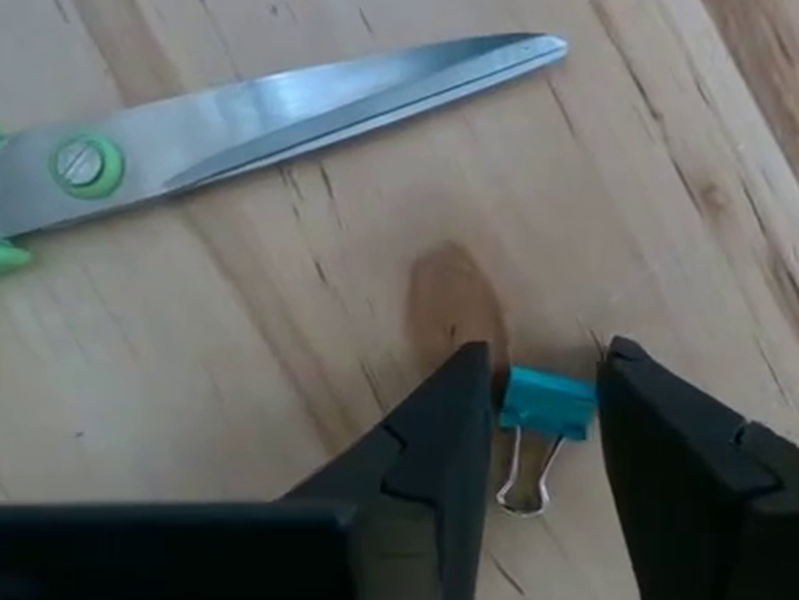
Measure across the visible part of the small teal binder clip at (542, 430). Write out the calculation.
Actual size ≈ 2.6 cm
Edge pixels: (522, 514), (556, 375)
Size in the image = √((556 − 522)² + (514 − 375)²) = 143 px
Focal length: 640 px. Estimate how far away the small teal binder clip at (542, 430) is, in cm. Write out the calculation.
Distance = focal length × actual size ÷ size in the image = 640 × 2.6 ÷ 143 = 11.6 cm
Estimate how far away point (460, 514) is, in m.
0.07
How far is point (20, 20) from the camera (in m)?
0.11
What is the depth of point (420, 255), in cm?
11.0
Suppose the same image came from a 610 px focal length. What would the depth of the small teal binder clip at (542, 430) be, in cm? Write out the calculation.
Distance = focal length × actual size ÷ size in the image = 610 × 2.6 ÷ 143 = 11.1 cm
